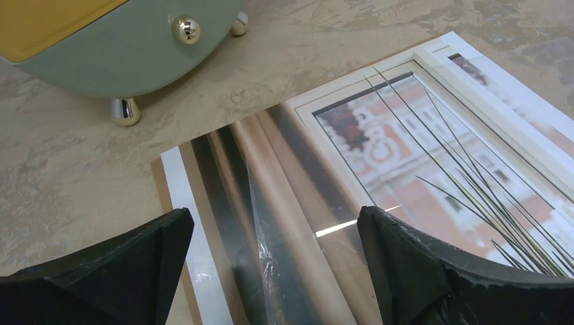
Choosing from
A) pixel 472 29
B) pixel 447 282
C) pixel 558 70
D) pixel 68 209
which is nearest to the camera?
pixel 447 282

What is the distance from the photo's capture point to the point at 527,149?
0.211 meters

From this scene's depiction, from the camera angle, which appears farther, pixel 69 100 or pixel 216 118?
pixel 69 100

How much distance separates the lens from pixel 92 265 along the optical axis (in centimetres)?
7.6

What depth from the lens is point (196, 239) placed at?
0.200 m

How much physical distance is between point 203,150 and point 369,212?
0.496 ft

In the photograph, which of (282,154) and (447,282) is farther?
(282,154)

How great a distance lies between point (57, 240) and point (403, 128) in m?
0.276

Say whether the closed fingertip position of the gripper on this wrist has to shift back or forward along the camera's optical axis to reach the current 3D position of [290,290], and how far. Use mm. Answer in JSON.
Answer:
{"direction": "forward", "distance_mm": 28}

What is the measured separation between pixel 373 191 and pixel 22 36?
0.786 feet

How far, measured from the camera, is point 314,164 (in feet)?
0.730

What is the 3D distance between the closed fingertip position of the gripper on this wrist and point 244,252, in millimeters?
59

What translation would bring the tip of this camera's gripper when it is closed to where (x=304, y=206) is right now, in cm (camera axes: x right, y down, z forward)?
(1.7, 0.4, 5.7)

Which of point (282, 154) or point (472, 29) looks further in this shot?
point (472, 29)

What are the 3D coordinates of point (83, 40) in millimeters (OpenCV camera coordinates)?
(-139, -83, 193)

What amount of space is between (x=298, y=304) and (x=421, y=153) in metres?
0.138

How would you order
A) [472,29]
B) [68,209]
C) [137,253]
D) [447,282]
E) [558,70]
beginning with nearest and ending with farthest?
[447,282], [137,253], [68,209], [558,70], [472,29]

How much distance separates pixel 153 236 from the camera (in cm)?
10.8

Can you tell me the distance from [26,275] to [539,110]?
1.025 feet

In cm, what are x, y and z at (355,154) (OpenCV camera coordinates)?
(4.9, -0.9, 22.3)

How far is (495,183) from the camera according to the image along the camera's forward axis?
19.9 centimetres

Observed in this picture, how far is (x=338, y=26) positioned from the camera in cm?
31.7

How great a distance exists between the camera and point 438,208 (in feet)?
0.634

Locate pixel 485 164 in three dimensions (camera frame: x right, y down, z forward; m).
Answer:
(0.140, 0.000, 0.207)

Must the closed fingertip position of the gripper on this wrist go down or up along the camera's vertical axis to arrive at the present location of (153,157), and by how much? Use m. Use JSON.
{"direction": "up", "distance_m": 0.032}

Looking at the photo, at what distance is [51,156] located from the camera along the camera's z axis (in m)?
0.257

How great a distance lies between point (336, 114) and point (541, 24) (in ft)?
0.768
